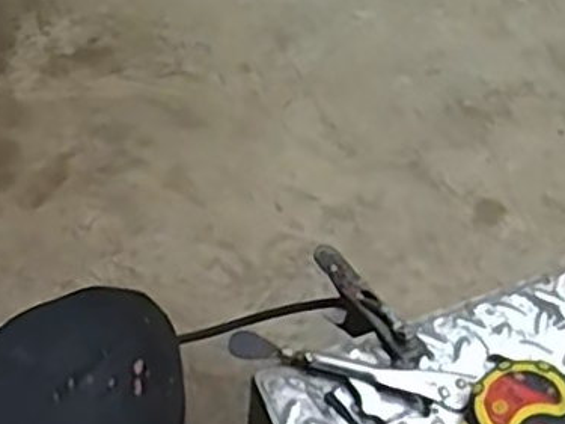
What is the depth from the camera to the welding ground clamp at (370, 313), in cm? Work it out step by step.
Edges: (313, 253), (416, 365)
Real span across the view ≈ 13.1 cm
Apparent span = √((416 - 313)² + (365 - 253)²) = 152 px
Focal length ≈ 840 px
Distance from the camera = focal length · real span / apparent span = 840 · 13.1 / 152 = 72.4 cm
